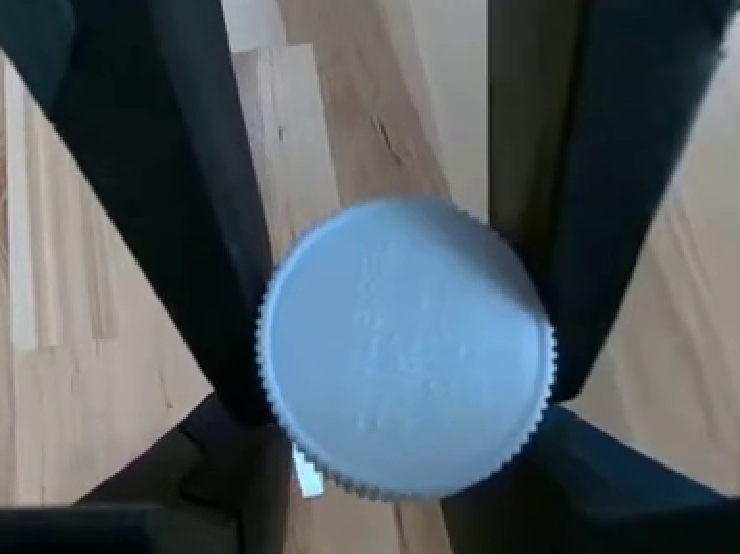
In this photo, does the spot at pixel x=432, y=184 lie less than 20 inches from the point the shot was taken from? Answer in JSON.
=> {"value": true}
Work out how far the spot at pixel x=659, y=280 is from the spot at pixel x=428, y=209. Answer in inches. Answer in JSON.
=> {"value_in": 9.0}
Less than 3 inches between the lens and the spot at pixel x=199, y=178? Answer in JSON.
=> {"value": true}
